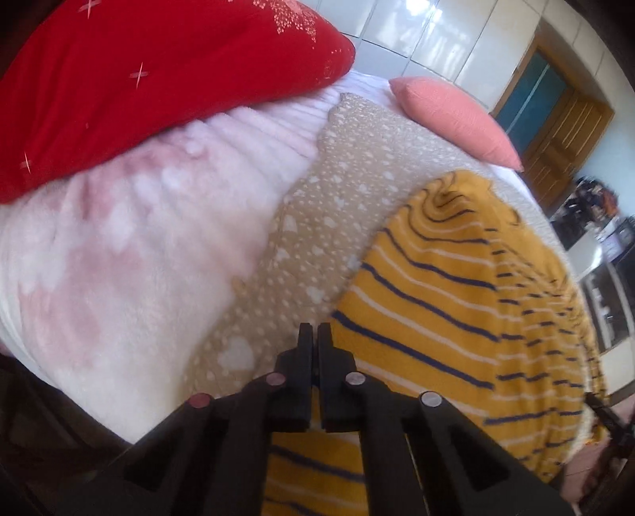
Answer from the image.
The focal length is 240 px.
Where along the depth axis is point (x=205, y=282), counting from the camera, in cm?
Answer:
Estimated at 14.1 cm.
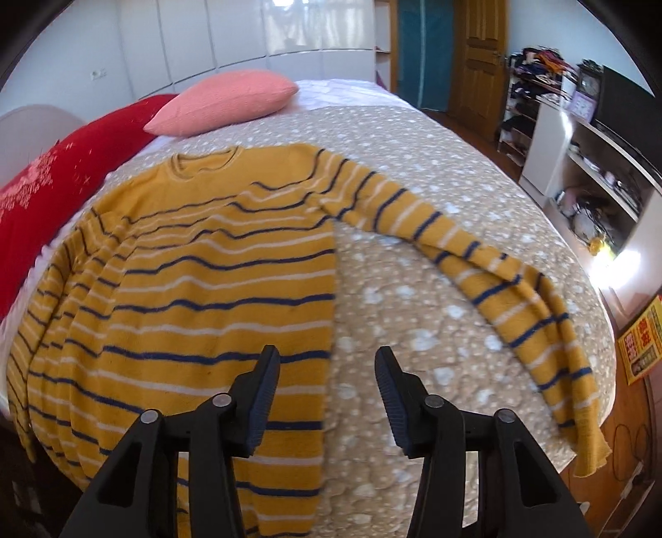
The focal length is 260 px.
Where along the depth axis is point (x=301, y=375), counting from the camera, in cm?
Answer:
Estimated at 14.1 cm.
